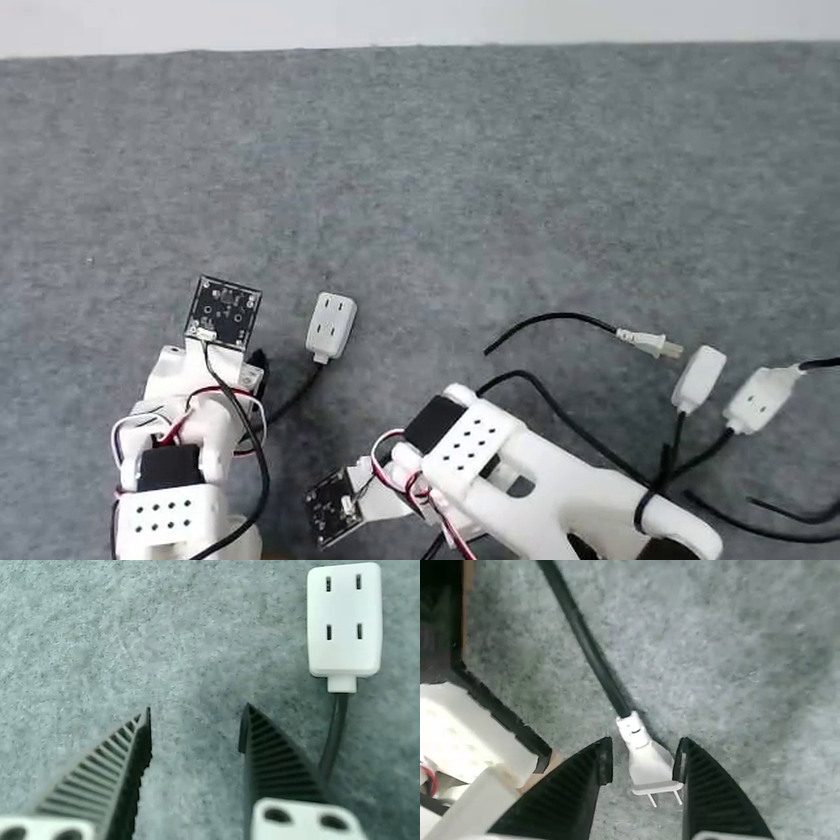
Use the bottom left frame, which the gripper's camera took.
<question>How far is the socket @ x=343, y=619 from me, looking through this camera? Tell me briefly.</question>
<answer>143 millimeters from the camera.</answer>
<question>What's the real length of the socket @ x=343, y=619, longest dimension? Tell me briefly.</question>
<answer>It's about 56 millimeters long.</answer>
